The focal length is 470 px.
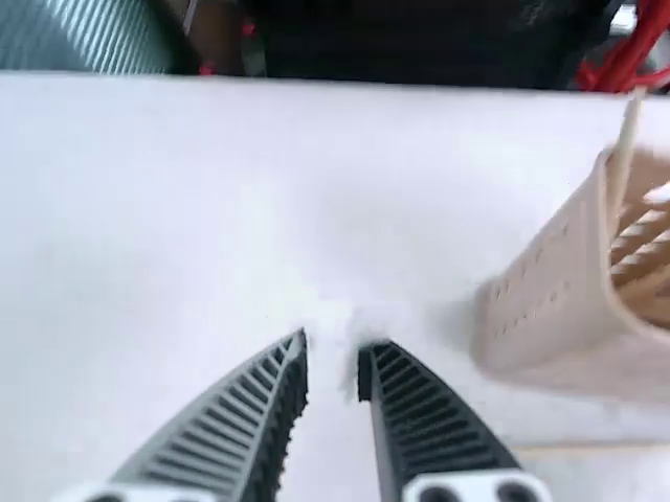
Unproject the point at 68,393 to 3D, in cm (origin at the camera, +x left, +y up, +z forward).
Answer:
(14.4, -8.3, 26.9)

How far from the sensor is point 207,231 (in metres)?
0.300

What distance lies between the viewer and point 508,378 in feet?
0.880

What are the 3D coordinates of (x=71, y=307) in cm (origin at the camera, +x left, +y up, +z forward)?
(14.9, -3.7, 28.2)

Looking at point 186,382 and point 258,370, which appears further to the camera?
point 186,382

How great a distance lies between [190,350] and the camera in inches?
10.94

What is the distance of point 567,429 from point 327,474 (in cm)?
13.7

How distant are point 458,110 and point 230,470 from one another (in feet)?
1.000

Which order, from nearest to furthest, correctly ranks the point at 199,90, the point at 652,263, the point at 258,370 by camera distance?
the point at 258,370 < the point at 652,263 < the point at 199,90

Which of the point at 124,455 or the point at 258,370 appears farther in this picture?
the point at 124,455

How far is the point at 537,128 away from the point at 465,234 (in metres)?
0.096

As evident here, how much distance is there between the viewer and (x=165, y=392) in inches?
10.68

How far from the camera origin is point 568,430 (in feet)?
0.882

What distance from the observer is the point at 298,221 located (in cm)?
30.4

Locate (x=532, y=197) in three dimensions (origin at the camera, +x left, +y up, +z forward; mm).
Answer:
(-135, 32, 311)

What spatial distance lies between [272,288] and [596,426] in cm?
20.1

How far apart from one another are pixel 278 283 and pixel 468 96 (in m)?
0.188

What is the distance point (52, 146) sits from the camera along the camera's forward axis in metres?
0.311

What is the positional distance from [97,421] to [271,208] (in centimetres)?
15.8

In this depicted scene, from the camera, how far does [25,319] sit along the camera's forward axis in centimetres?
27.9

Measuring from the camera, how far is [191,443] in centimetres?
8.5

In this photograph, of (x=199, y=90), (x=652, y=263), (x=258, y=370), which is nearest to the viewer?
(x=258, y=370)

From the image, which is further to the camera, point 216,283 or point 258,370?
point 216,283
